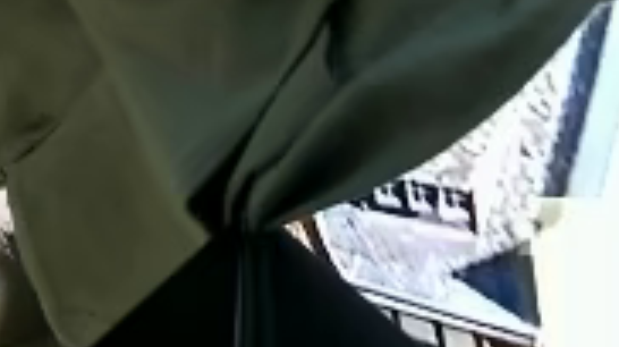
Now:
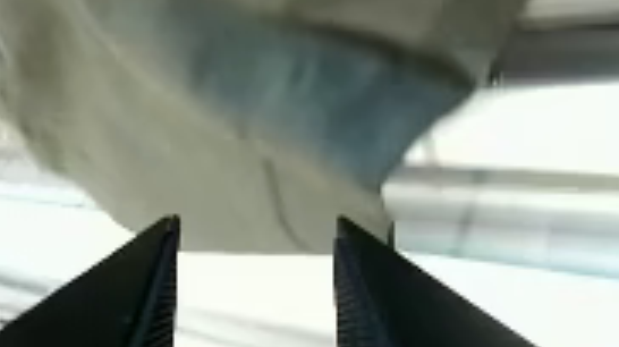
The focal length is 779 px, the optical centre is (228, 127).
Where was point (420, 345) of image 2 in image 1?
on the gripper
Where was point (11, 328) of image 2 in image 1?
on the gripper
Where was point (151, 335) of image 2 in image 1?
on the gripper
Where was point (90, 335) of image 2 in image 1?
on the gripper
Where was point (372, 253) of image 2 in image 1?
on the gripper
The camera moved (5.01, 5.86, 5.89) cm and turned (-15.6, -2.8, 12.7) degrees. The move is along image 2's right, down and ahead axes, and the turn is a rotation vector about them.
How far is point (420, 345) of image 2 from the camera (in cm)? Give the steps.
In image 1: it moves with the camera, so can't triangulate
Depth ≈ 10.8 cm
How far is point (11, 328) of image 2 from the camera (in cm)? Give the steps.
In image 1: it moves with the camera, so can't triangulate
Depth ≈ 11.4 cm
